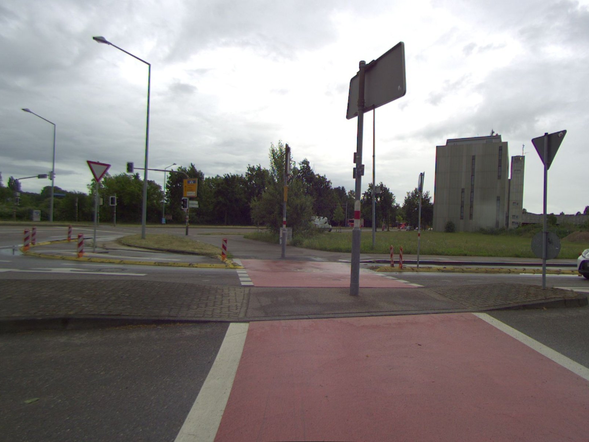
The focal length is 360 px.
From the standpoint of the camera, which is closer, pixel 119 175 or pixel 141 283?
pixel 141 283

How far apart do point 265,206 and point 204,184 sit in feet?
156

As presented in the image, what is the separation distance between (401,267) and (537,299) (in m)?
5.34

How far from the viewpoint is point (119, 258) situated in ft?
35.0

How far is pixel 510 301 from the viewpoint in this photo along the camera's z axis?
6.19 metres

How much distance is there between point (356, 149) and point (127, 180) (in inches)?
2337

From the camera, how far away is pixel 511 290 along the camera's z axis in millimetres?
6919

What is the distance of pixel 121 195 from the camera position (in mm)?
59045

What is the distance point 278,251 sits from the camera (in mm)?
15264

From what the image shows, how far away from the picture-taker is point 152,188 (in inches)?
2338

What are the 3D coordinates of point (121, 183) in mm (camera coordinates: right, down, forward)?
(-27267, -5672, 59033)

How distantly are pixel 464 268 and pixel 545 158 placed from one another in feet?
18.5

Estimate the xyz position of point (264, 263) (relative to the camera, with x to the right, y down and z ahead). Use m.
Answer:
(-0.89, 1.23, 10.84)

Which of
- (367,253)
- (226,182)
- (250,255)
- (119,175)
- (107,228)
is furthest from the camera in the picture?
(226,182)

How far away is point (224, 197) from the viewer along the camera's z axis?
75.4m

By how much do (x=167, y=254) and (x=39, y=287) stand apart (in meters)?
7.27

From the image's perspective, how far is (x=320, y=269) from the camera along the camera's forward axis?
34.3ft

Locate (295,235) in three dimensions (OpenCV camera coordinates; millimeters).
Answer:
(83, 792, 20531)

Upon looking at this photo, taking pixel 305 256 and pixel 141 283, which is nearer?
pixel 141 283

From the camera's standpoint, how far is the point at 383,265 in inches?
449

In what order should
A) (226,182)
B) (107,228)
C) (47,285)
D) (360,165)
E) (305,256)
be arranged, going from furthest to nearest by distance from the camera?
(226,182), (107,228), (305,256), (360,165), (47,285)

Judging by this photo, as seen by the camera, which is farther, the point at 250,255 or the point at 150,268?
the point at 250,255

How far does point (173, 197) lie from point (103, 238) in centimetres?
4919
